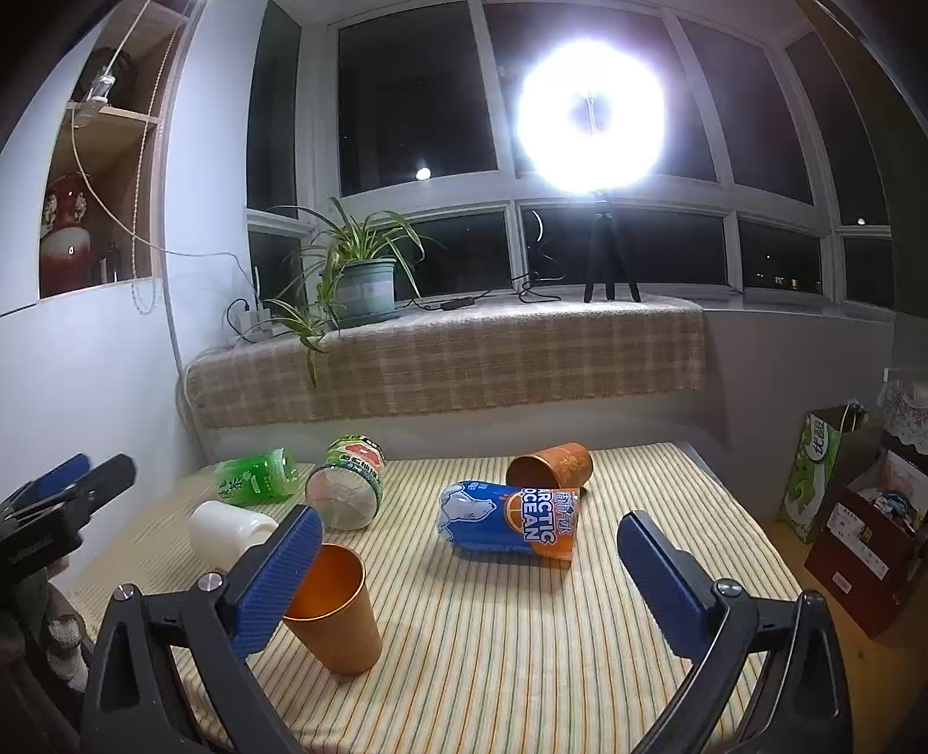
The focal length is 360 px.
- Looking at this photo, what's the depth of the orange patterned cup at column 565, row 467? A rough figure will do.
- approximately 35cm
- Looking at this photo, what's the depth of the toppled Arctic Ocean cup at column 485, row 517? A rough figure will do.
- approximately 29cm
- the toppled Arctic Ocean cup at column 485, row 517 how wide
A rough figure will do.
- approximately 6cm
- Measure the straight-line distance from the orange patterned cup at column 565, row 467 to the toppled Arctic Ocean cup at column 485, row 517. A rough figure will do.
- approximately 11cm
